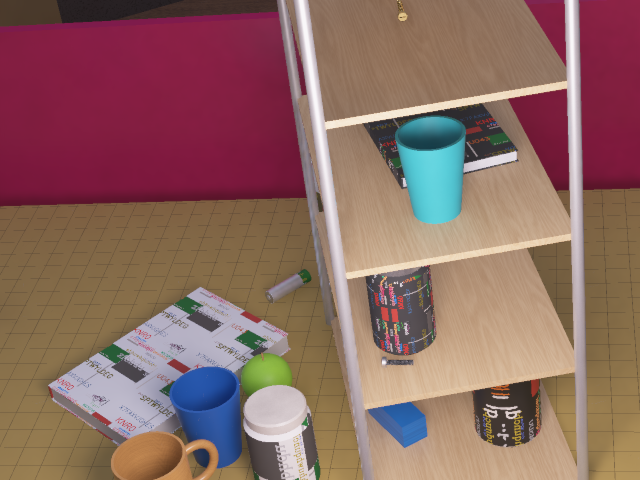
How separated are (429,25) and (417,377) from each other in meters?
0.349

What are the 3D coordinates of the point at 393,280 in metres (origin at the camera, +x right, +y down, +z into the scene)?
(0.072, 0.040, 1.350)

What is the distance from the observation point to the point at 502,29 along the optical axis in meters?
1.281

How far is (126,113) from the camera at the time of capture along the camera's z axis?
6.772ft

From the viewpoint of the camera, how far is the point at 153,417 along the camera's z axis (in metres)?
1.595

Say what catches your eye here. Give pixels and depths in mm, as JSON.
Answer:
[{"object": "jar", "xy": [280, 435], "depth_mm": 1439}]

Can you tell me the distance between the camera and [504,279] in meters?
1.494

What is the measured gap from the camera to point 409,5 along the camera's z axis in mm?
1351

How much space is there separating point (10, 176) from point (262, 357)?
0.737 m

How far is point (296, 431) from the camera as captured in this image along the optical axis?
4.736 ft

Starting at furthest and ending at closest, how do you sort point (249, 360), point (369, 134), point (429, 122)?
point (249, 360) > point (369, 134) > point (429, 122)

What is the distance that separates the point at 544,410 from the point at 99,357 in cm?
55.1

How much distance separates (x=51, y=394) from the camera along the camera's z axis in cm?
167.7

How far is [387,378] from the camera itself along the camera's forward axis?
138.0 cm

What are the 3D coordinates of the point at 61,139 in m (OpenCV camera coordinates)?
(-0.397, -0.154, 2.108)

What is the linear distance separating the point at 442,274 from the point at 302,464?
0.258 meters

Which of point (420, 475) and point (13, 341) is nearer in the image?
point (420, 475)

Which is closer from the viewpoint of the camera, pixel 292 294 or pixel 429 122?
pixel 429 122
